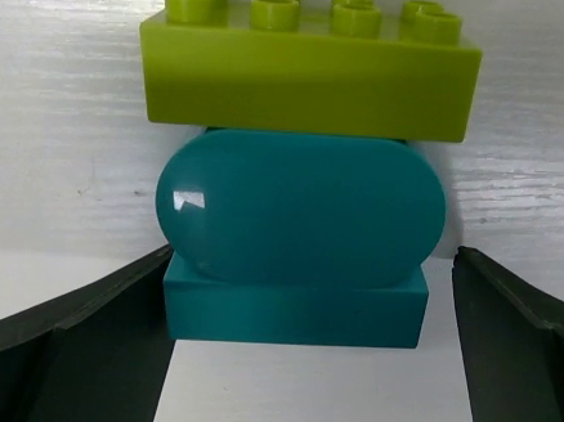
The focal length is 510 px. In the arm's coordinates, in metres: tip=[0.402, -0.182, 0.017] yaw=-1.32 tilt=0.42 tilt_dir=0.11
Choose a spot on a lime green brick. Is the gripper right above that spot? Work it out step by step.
Lime green brick: at (265, 62)
Where the gripper would land: (312, 257)
Error right in the image ≈ -0.009 m
Error up in the image ≈ 0.063 m
Image right, in the arm's axes = (cos(yaw), sin(yaw)) = (cos(-1.32), sin(-1.32)) = (0.248, -0.969)
Image up, in the arm's axes = (-sin(yaw), cos(yaw)) = (0.969, 0.248)
Move = error right × image right + error up × image up = -0.009 × (0.248, -0.969) + 0.063 × (0.969, 0.248) = (0.059, 0.024) m
New position = tip + move = (0.402, -0.182) + (0.059, 0.024) = (0.461, -0.158) m
Length of the move = √(0.059² + 0.024²) = 0.064 m
Lined up (within 0.02 m)? 0.064 ≥ 0.02, so no
